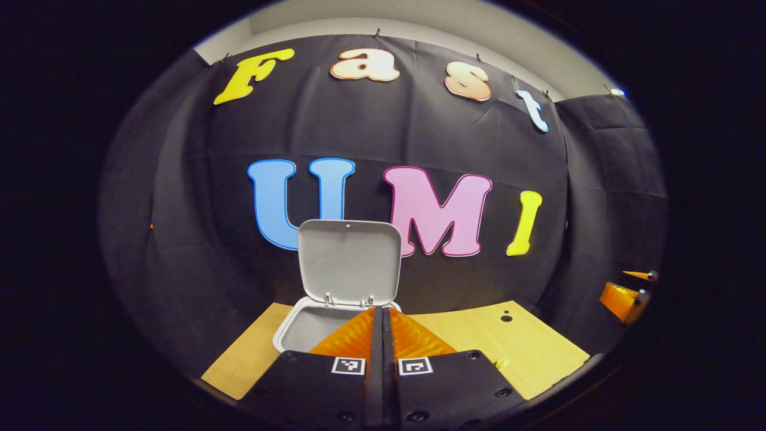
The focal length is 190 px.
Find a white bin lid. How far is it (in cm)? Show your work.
Position in the image: (349, 249)
Opposite edges: (299, 260), (400, 264)
Size in pixels = √((400 - 299)² + (264 - 260)²) = 101 px
Physical size ≈ 19.4 cm
Distance = focal length × physical size / size in pixels = 190 × 19.4 / 101 = 36.5 cm
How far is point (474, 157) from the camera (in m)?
0.542
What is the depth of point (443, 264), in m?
0.625
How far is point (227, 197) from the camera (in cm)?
46.6
